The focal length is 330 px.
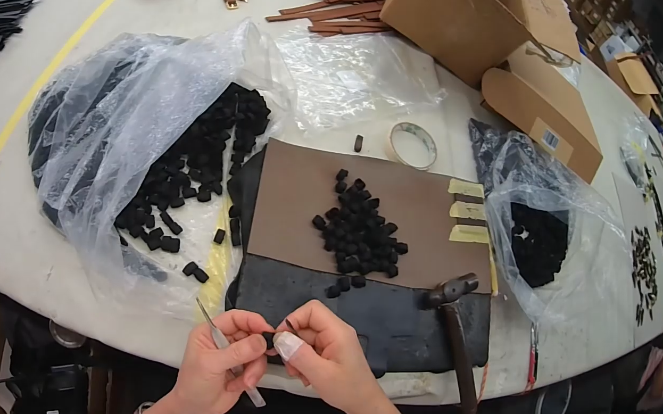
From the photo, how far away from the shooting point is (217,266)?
0.348 meters

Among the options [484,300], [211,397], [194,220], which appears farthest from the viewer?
[484,300]

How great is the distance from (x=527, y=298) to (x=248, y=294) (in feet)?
1.390

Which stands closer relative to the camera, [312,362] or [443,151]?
[312,362]

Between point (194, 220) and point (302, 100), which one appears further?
point (302, 100)

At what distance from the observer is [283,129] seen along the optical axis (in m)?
0.415

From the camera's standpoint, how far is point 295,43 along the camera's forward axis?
51.3 centimetres

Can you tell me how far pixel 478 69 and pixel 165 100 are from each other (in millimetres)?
597

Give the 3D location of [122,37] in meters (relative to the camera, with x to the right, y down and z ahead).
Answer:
(-0.263, -0.220, 0.319)

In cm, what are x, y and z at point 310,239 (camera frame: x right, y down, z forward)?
(-2.4, 3.7, 37.7)

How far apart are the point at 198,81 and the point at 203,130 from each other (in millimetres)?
103

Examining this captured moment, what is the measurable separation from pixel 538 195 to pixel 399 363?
0.317 metres

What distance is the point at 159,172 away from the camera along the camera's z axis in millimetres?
358

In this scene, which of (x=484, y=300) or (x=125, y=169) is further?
(x=484, y=300)

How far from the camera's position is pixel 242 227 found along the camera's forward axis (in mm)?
362

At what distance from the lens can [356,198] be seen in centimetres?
40.6

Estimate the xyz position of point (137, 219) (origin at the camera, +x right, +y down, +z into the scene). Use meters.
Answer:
(-0.218, 0.020, 0.328)

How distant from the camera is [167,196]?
0.351 meters

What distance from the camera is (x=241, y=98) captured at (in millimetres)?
421

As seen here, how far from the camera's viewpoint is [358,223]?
393mm

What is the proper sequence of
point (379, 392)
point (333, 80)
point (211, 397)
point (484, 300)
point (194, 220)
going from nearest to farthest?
1. point (211, 397)
2. point (379, 392)
3. point (194, 220)
4. point (484, 300)
5. point (333, 80)

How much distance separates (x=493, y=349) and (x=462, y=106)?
0.443 m

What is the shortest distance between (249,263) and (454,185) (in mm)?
316
